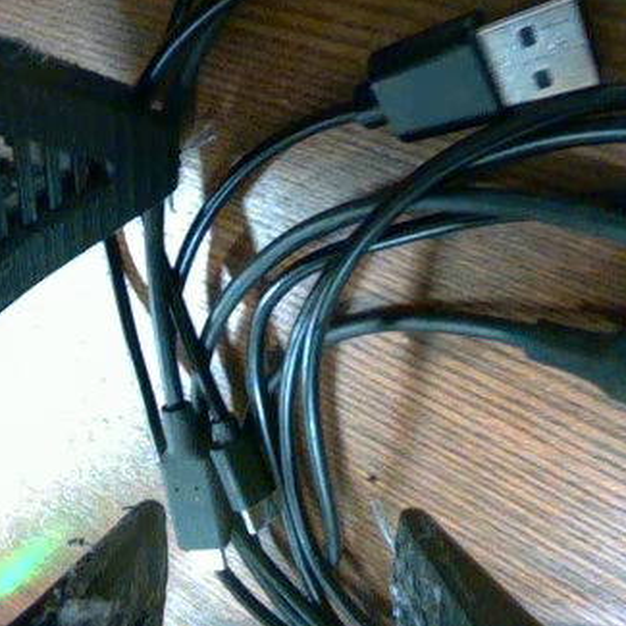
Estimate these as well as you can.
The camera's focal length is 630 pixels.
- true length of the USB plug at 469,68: 3.3 centimeters.
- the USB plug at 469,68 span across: 1.4 centimeters.
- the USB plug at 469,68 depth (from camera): 8.6 centimeters.
